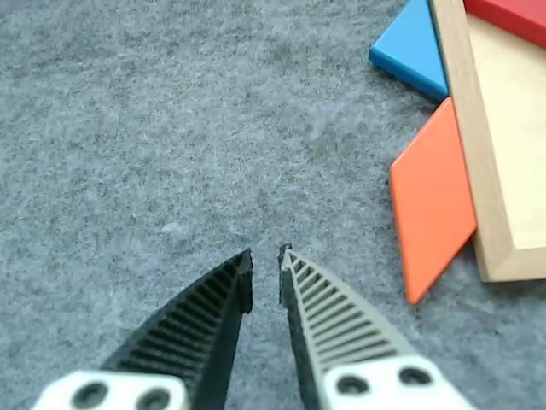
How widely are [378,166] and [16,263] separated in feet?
0.528

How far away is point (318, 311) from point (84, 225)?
0.385 feet

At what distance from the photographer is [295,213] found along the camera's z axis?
151 mm

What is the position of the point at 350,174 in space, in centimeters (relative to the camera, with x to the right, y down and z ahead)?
(3.0, -1.2, 15.0)

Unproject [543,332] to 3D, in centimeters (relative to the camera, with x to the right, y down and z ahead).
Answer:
(8.9, 4.2, 12.7)

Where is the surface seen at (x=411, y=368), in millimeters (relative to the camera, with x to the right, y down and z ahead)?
(28, 33, 80)

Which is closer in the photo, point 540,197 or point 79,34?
point 540,197

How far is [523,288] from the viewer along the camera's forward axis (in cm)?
13.0

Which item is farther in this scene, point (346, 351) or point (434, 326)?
point (434, 326)

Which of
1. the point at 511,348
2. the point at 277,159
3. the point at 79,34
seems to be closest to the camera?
the point at 511,348

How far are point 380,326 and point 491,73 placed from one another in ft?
0.359

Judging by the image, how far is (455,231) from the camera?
0.130 metres

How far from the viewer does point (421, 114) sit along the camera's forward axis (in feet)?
0.490

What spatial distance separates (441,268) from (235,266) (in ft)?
0.223

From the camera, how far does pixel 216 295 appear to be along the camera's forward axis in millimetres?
110

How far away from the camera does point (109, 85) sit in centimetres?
18.1

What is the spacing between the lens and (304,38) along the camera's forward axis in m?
0.166

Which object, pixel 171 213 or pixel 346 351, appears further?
pixel 171 213

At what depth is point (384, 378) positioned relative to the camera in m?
0.076

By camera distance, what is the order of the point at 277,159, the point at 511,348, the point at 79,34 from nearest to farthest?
1. the point at 511,348
2. the point at 277,159
3. the point at 79,34

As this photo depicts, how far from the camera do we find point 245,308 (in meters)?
0.122

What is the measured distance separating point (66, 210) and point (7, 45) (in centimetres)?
9.9

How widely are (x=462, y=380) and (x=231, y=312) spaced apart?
8.2 centimetres
